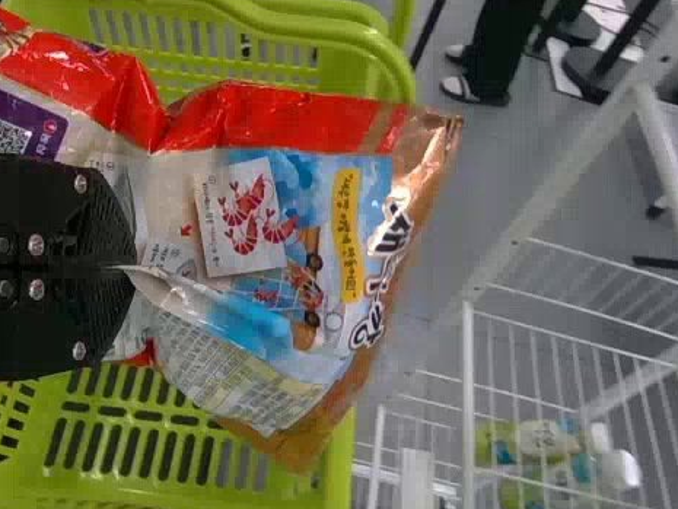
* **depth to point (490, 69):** 2.0 m
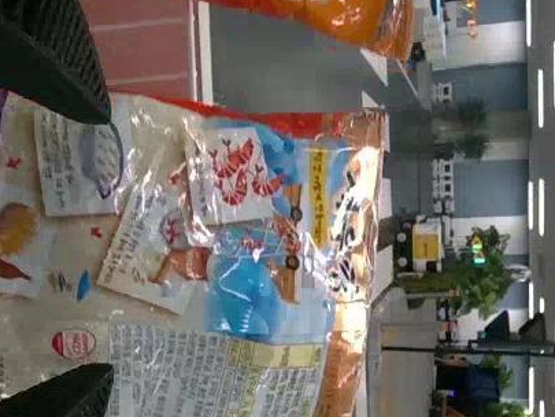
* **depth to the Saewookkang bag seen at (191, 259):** 0.2 m
